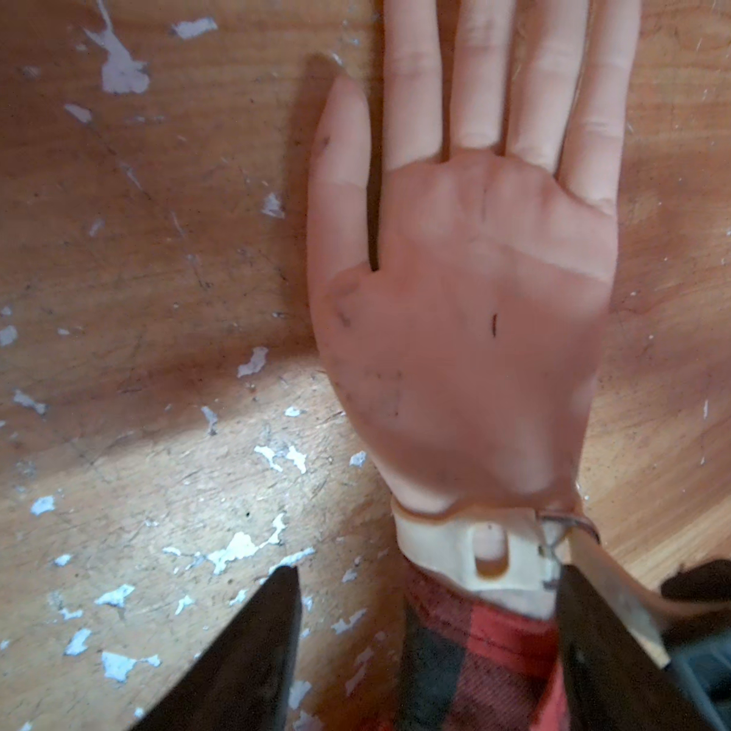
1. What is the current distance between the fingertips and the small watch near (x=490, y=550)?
roughly 1.4 in
